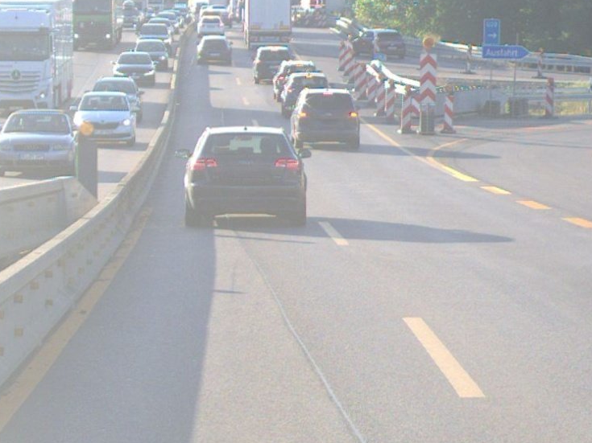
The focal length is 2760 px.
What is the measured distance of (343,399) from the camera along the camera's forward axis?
16044 millimetres

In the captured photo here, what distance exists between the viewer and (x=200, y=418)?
15069 mm

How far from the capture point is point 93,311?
22868 mm

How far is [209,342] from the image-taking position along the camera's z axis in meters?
20.2

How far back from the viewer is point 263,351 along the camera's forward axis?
19.4 meters

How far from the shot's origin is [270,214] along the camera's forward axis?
38.2 metres

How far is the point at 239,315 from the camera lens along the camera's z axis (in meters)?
22.9

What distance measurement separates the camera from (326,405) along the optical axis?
1572cm

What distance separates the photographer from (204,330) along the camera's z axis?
21265mm
